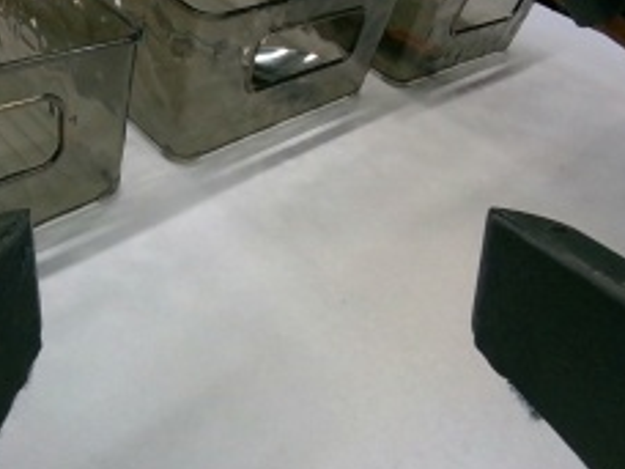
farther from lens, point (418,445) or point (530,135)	point (530,135)
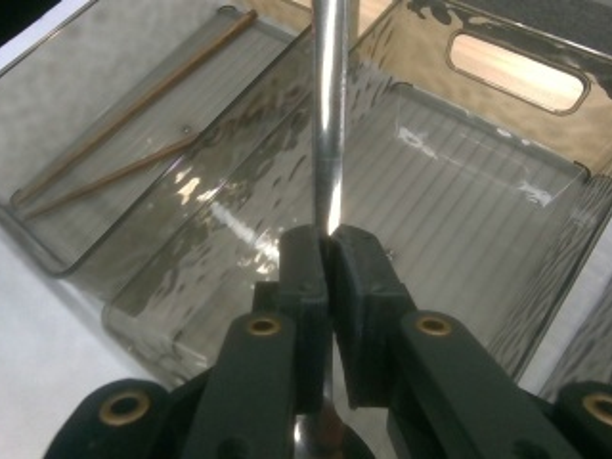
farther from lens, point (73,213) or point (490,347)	point (73,213)
